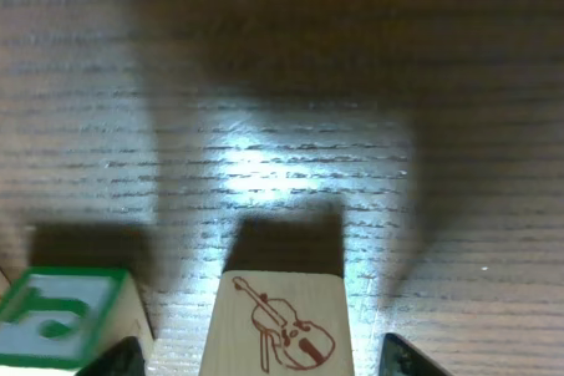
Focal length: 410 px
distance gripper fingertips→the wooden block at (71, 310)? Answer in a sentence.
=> The fingertips are 4.4 cm from the wooden block at (71, 310).
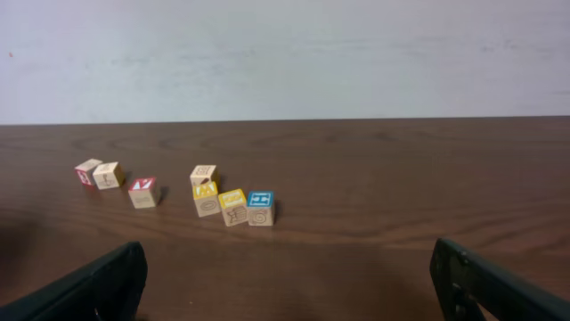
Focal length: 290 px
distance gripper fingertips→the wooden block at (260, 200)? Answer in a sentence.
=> The fingertips are 24.8 cm from the wooden block at (260, 200).
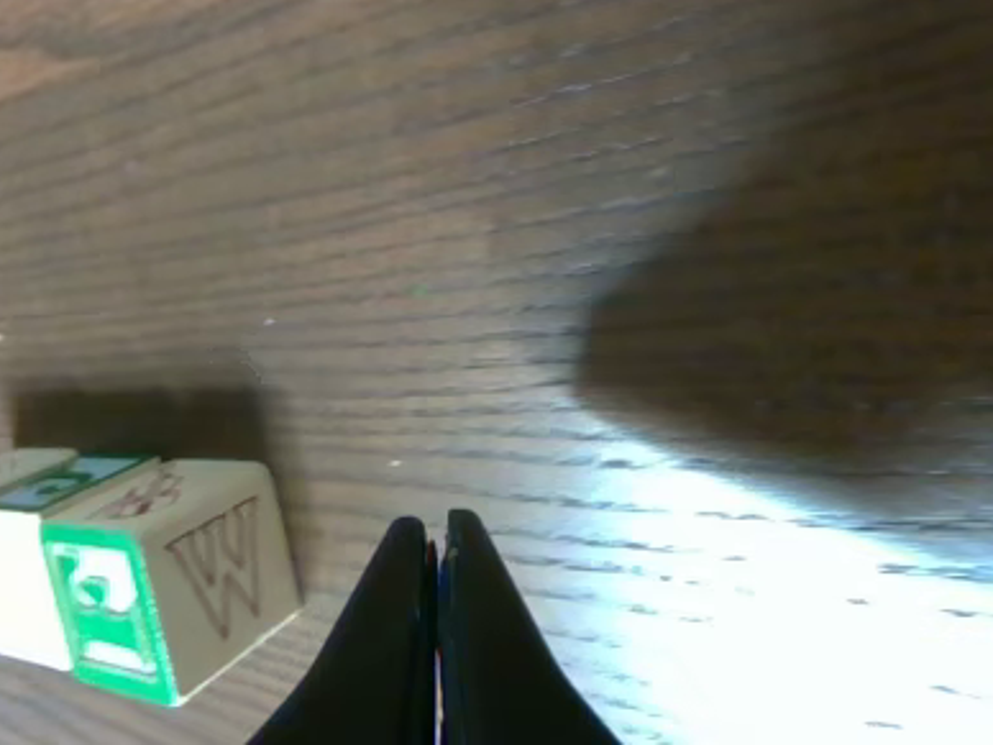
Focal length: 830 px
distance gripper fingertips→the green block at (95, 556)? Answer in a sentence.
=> The fingertips are 6.7 cm from the green block at (95, 556).
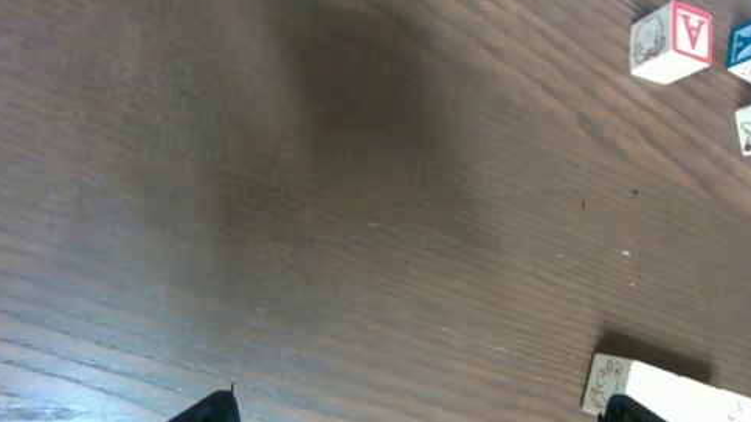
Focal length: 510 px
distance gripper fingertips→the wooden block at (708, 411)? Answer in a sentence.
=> The fingertips are 21.9 cm from the wooden block at (708, 411).
